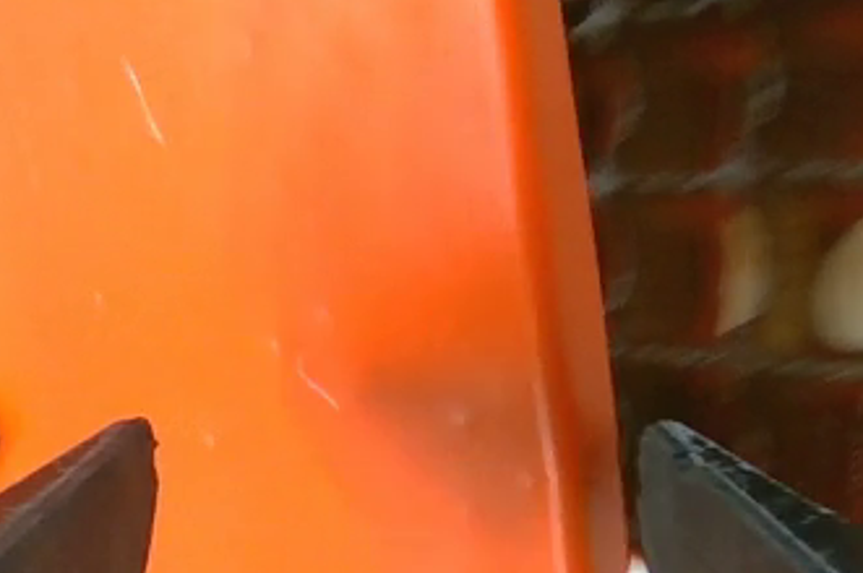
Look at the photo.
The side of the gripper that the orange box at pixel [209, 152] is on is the left.
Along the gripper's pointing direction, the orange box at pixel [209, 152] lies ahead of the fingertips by 46 millimetres.
